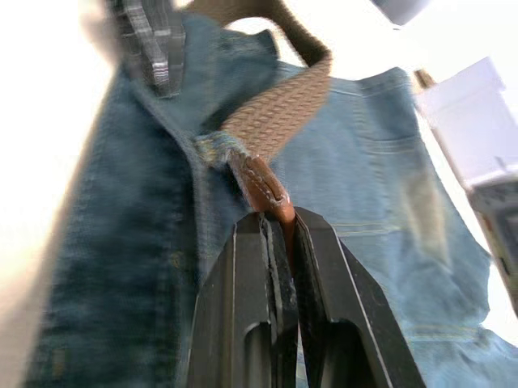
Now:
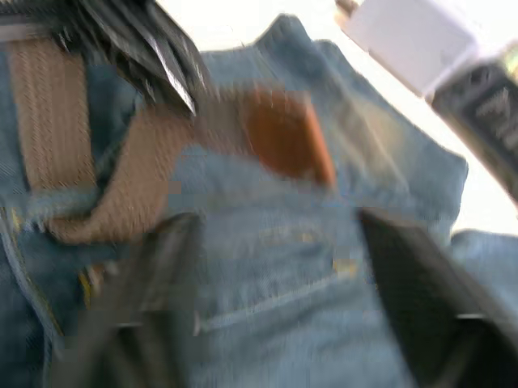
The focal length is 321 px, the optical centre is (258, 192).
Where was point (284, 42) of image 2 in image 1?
[388, 94]
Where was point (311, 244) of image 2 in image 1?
hidden
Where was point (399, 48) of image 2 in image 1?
[462, 134]
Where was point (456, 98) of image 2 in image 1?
[497, 201]
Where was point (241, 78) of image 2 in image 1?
[342, 112]
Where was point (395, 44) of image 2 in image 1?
[460, 129]
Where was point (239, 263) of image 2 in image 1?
hidden
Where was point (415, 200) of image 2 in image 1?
[455, 286]
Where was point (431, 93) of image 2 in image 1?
[473, 185]
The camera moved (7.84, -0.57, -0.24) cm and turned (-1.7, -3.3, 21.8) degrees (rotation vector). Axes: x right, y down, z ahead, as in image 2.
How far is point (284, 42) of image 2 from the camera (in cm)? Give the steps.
In image 1: (388, 94)
Lens distortion: small
With the camera's turn undone = (388, 94) rotated by (1.7, 3.3, -21.8) degrees = (362, 35)
Shift in x = 362 - 284 = 78 px
Pixels from centre = 362 - 258 = 104 px
Depth = (focal length × move right - pixels from centre × move ahead) / shift = (321 × 7.84 - 104 × (-0.24)) / 78 = (2516.64 - (-24.96)) / 78 = 2541.6 / 78 = 32.6 cm
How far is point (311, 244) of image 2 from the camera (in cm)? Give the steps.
In image 1: hidden, so can't triangulate
Depth ≈ 21.9 cm
